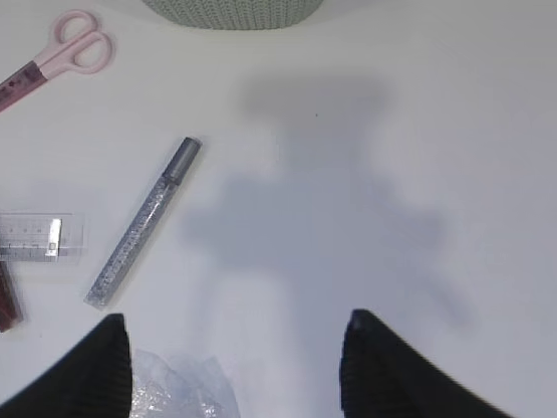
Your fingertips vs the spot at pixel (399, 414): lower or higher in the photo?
higher
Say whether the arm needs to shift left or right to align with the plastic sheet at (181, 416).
left
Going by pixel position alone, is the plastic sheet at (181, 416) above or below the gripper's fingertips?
below
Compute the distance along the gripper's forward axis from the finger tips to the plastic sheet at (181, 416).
135 mm
